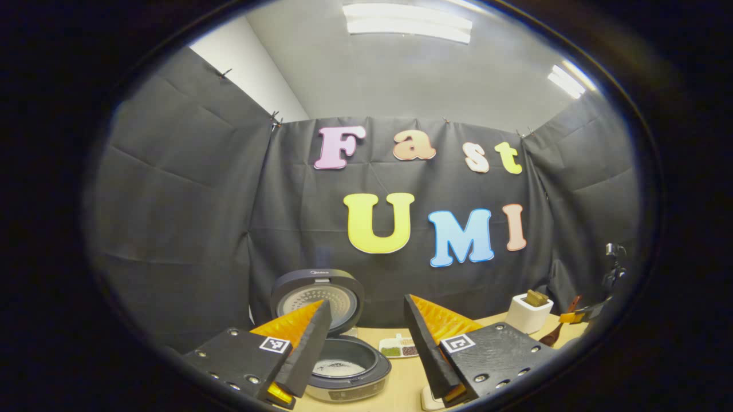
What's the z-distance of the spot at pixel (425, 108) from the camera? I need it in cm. ~253.0 cm
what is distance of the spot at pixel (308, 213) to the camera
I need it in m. ~0.941 m
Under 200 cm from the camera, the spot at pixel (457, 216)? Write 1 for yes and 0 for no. 1
